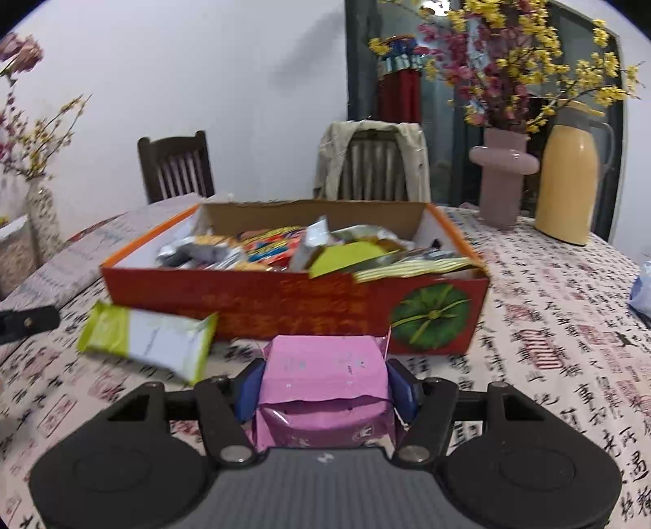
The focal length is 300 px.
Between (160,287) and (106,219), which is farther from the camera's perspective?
(106,219)

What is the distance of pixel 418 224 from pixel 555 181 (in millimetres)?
383

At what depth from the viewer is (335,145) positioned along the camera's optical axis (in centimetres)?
129.8

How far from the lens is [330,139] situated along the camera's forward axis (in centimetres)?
129.4

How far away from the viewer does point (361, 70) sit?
63.60 inches

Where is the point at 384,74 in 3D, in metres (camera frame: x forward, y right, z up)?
(1.201, 0.288, 1.095)

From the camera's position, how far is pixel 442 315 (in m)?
0.21

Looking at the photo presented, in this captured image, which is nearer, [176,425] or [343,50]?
[176,425]

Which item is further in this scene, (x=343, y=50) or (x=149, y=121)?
(x=343, y=50)

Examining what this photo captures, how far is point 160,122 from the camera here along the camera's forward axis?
2.850 ft

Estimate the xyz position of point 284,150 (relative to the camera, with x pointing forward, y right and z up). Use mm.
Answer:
(1780, -268, 920)

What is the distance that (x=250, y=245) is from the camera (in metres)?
0.37

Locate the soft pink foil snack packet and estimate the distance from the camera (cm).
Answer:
[324, 374], 11.5 cm

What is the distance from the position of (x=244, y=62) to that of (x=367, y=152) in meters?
0.98

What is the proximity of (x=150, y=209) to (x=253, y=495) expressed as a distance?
76.5cm

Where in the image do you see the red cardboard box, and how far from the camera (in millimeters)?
[285,301], 213 millimeters

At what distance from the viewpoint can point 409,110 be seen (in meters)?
1.25

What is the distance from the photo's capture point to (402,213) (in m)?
0.39

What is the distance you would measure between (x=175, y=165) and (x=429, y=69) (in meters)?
0.95
